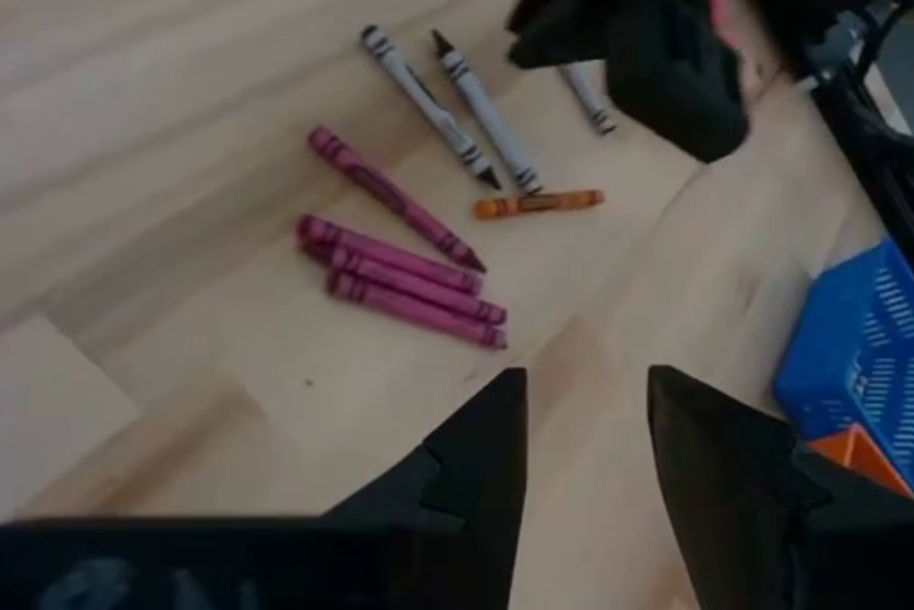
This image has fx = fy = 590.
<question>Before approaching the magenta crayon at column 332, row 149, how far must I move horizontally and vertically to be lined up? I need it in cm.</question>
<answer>9.4 centimeters left; 2.8 centimeters up.</answer>
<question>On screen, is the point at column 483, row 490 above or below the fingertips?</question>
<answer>Below.</answer>
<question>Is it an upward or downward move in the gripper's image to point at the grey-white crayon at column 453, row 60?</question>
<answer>Up.</answer>
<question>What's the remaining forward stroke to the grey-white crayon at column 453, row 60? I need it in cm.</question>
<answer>Approximately 20.6 centimeters.</answer>
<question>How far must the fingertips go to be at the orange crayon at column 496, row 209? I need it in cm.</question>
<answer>Approximately 17.9 centimeters.</answer>
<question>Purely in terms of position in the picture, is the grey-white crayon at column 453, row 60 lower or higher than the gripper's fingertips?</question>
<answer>Higher.</answer>
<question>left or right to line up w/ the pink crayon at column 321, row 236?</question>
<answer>Left.</answer>
